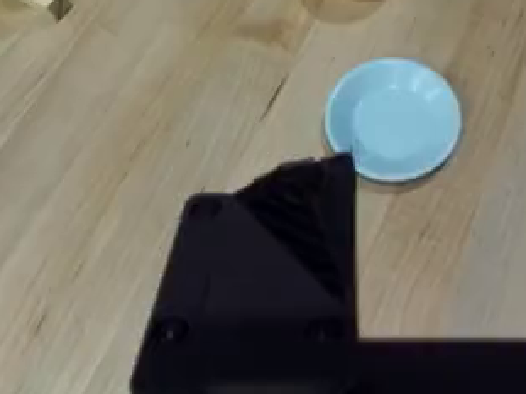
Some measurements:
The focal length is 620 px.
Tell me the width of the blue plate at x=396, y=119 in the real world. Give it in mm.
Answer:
Approximately 79 millimetres.
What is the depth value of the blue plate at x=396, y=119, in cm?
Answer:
Approximately 36.3 centimetres.
